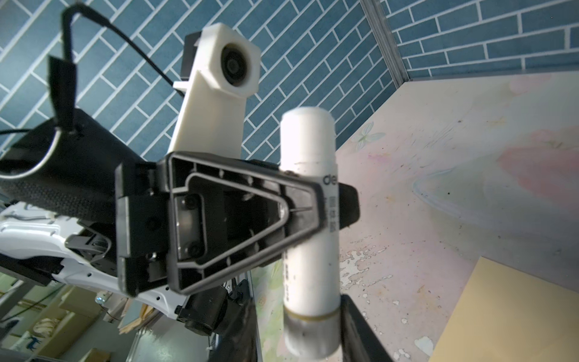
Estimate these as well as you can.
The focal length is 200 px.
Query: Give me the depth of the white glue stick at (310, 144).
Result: 8.0 cm.
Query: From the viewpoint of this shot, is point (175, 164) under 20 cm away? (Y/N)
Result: Y.
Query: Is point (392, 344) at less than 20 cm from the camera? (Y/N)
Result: N.
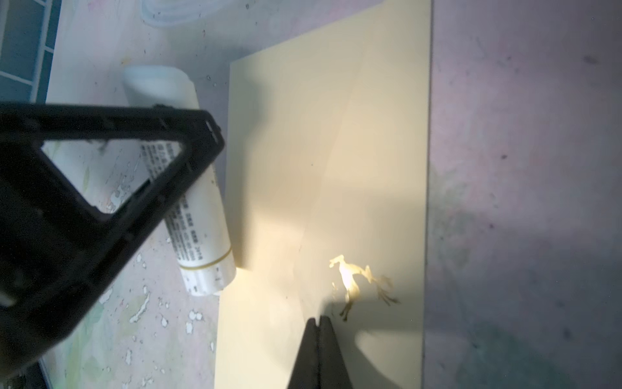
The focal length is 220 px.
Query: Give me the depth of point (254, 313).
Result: 12.0 cm.
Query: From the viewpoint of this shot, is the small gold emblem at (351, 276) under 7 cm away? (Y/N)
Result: N.
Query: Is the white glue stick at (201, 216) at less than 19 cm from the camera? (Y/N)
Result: Y.
